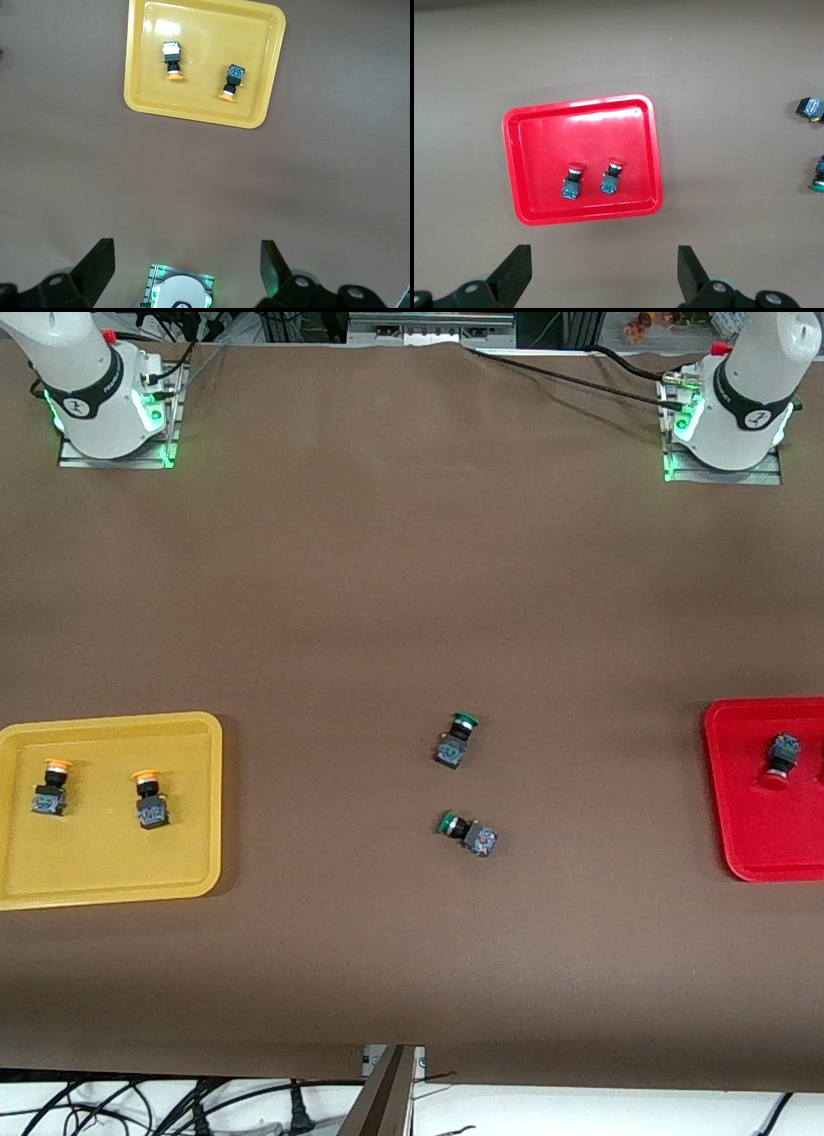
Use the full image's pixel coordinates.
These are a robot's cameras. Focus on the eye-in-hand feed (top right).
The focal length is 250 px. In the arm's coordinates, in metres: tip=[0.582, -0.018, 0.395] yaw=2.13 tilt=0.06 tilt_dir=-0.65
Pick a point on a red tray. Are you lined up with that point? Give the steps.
Red tray: at (632, 122)
Spot straight below the gripper: (626, 165)
Error right in the picture: about 0.014 m
Error up in the picture: about 0.095 m
Picture right, in the arm's axes = (cos(yaw), sin(yaw)) = (cos(2.13), sin(2.13)) = (-0.531, 0.848)
Picture up, in the arm's axes = (-sin(yaw), cos(yaw)) = (-0.848, -0.531)
Move = error right * picture right + error up * picture up = 0.014 * (-0.531, 0.848) + 0.095 * (-0.848, -0.531) = (-0.088, -0.039) m
New position = tip + move = (0.582, -0.018) + (-0.088, -0.039) = (0.494, -0.057) m
Distance to move = sqrt((-0.088)^2 + (-0.039)^2) = 0.096 m
Lined up (within 0.02 m)? 0.096 >= 0.02, so no
